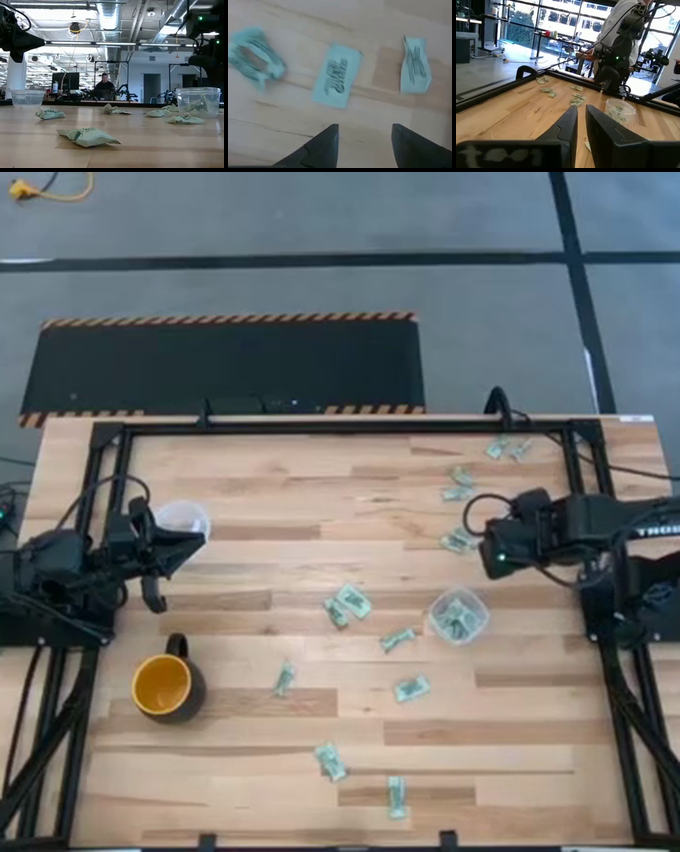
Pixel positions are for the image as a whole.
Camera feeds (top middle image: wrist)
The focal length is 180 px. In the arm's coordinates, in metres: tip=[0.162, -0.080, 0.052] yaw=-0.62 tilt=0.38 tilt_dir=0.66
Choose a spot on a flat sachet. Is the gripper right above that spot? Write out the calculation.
Flat sachet: pixel (336, 75)
Where the gripper would land: (350, 117)
Error right in the image ~ -0.015 m
Error up in the image ~ 0.043 m
Image right, in the arm's axes = (cos(yaw), sin(yaw)) = (cos(-0.62), sin(-0.62)) = (0.814, -0.581)
Image up, in the arm's axes = (-sin(yaw), cos(yaw)) = (0.581, 0.814)
Move = error right * image right + error up * image up = -0.015 * (0.814, -0.581) + 0.043 * (0.581, 0.814) = (0.013, 0.044) m
Goal = tip + move = (0.162, -0.080) + (0.013, 0.044) = (0.175, -0.036) m
Length of the move = sqrt(0.013**2 + 0.044**2) = 0.046 m
Lined up (within 0.02 m)? 0.046 >= 0.02, so no
